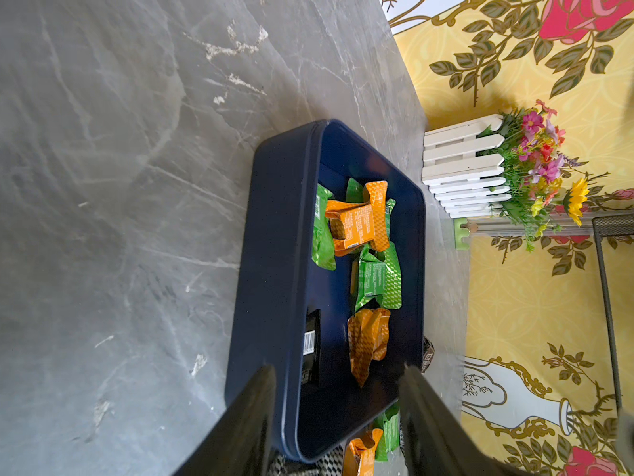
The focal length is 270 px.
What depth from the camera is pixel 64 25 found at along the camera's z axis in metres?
0.118

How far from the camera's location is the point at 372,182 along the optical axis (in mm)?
266

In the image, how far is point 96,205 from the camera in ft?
0.412

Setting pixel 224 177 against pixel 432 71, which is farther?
pixel 432 71

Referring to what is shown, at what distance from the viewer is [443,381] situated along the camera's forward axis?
51.5cm

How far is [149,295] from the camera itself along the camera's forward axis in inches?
5.54

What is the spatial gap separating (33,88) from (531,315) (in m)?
0.901

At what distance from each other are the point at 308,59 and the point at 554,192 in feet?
1.429

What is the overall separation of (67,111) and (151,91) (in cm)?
3.8

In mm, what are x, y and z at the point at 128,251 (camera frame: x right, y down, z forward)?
(-91, 6, 134)

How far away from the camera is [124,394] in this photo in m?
0.133

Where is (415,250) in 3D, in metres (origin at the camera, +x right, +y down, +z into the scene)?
(0.109, 0.013, 0.286)

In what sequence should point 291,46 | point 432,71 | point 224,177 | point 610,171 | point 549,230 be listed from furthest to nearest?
point 549,230 > point 610,171 > point 432,71 > point 291,46 > point 224,177

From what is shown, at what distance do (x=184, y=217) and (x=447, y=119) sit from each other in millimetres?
534

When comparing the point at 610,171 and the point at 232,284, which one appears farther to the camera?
the point at 610,171

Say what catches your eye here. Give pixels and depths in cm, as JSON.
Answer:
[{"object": "storage box", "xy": [275, 268], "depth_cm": 15.8}]

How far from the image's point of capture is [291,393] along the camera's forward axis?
0.456 ft

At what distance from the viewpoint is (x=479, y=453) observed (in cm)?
5.8
